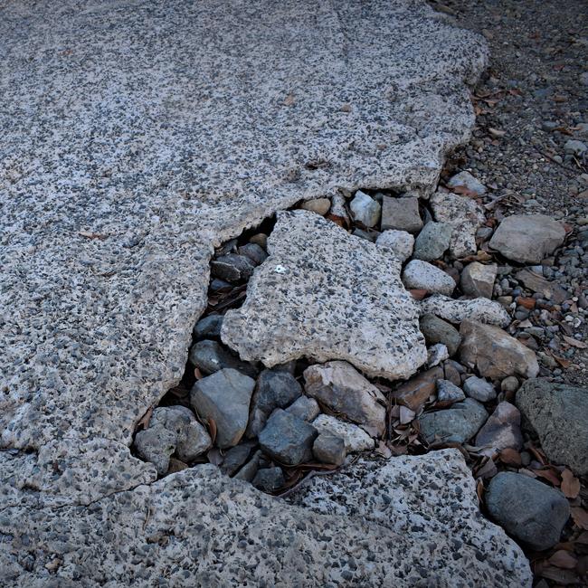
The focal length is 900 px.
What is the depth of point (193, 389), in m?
1.330
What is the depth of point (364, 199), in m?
1.610
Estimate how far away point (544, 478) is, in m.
1.300
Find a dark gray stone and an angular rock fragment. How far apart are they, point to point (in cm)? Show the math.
Dark gray stone: pixel (527, 508), depth: about 123.4 cm
Angular rock fragment: pixel (327, 302), depth: about 140.5 cm
Difference in the image plane: about 39.0 cm
Depth difference = 140.5 - 123.4 = 17.1 cm
Distance = sqrt(difference in the image plane^2 + depth difference^2) = sqrt(39.0^2 + 17.1^2) = 42.6 cm
